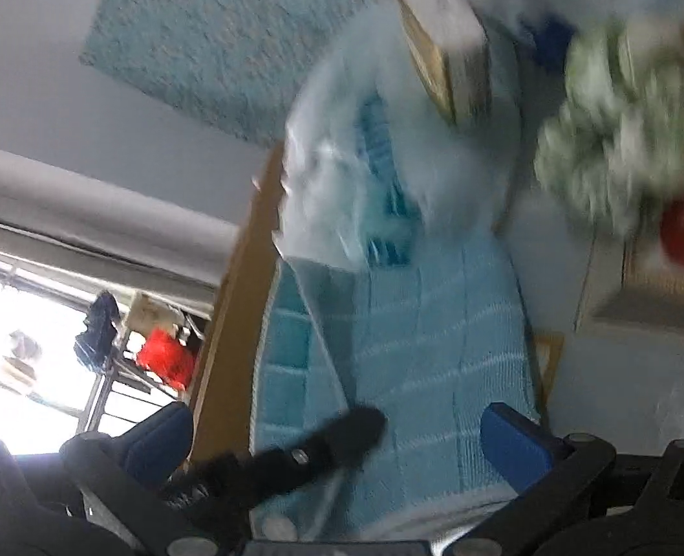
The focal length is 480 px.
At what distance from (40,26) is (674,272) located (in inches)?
100.46

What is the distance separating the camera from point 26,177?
5.510 ft

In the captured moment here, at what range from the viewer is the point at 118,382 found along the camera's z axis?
2653mm

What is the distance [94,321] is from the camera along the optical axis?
2317 millimetres

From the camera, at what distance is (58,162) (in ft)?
5.48

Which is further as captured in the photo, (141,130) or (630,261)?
(141,130)

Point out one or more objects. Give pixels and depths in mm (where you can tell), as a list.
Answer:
- bright window (4, 367)
- light blue checked terry towel (419, 353)
- gold-wrapped rectangular block (447, 72): 223 mm

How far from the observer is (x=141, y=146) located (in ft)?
6.25

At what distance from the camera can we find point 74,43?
1.85 meters

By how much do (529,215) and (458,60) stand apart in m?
0.09

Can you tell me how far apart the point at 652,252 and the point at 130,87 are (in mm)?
2362

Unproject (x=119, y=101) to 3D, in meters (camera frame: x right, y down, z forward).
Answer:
(-1.031, -0.835, 1.992)

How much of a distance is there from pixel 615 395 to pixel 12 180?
2188 millimetres

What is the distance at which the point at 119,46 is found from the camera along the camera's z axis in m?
1.88

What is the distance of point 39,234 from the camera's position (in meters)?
1.79

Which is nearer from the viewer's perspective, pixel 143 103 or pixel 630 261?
pixel 630 261

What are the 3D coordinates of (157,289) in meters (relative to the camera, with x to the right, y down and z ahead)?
(-0.761, 0.043, 1.900)

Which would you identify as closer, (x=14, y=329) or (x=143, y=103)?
(x=143, y=103)
